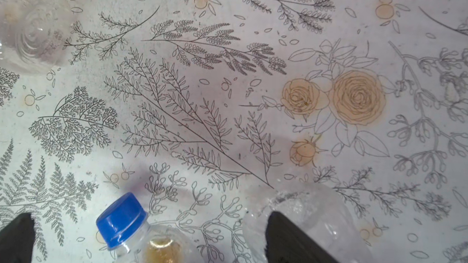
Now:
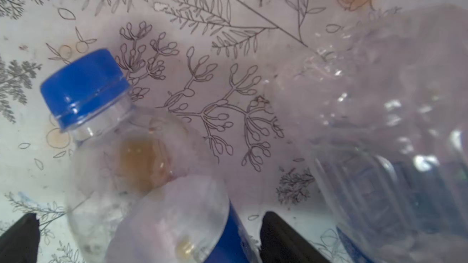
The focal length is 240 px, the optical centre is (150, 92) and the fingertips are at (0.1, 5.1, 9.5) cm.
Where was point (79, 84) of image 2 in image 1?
[122, 221]
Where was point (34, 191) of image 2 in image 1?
out of view
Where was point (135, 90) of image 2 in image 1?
[157, 207]
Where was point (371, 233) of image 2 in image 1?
out of view
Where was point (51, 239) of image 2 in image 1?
out of view
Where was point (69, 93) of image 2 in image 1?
[116, 226]
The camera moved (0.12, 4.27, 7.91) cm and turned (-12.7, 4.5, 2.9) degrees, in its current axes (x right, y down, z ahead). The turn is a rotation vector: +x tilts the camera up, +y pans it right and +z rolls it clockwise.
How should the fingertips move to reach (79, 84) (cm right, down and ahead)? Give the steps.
Match in image 1: (122, 221)
Lens distortion: small, but non-square pixels can throw off triangulation
Depth ≈ 8.3 cm
Right of the camera = (x − centre x) × depth ÷ focal length = (79 − 150) × 8.3 ÷ 240 = -2.5 cm
Down from the camera = (y − centre y) × depth ÷ focal length = (84 − 92) × 8.3 ÷ 240 = -0.3 cm
Offset = (right, down, depth) − fingertips = (-2.5, -0.3, 8.3) − (0.1, 5.1, 9.5) = (-2.6, -5.4, -1.2) cm
Between the fingers? no
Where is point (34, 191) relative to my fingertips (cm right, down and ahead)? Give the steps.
Match in image 1: out of view, so can't triangulate
Depth ≈ 13.5 cm
Right of the camera ≈ -6.5 cm
Down from the camera ≈ 5.2 cm
Offset = (right, down, depth) − fingertips = (-6.5, 5.2, 13.5) − (0.1, 5.1, 9.5) = (-6.6, 0.1, 4.0) cm
Between the fingers? no
